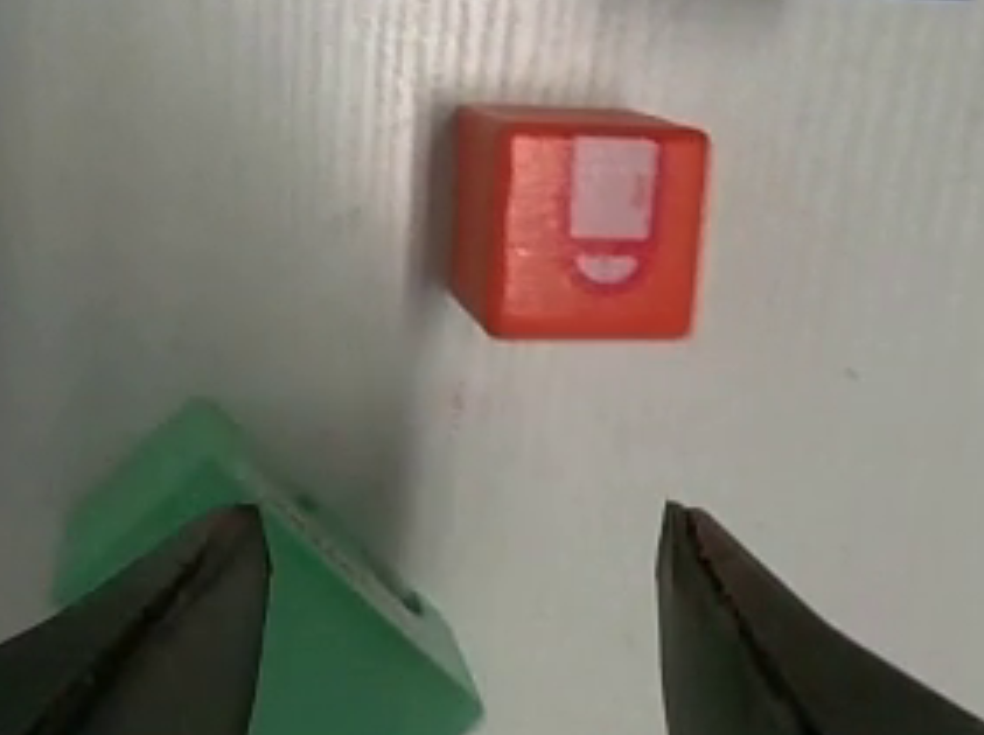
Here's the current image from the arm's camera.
For a robot that picked up the red cube @ (579,208), which way would it carry it to reach the green block @ (362,680), left or right in the frame?
left

is the red cube @ (579,208) more than 20 mm across
Yes or no?
yes

Relative to where the green block @ (362,680) is in the frame, is the red cube @ (579,208) up or down?
up

